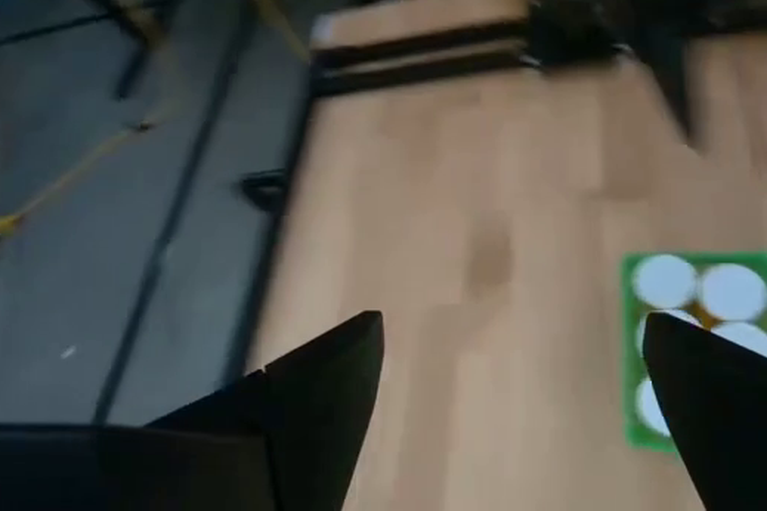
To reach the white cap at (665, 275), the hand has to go right.
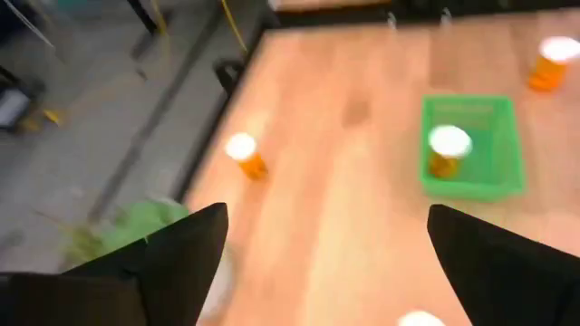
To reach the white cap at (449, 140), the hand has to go right.
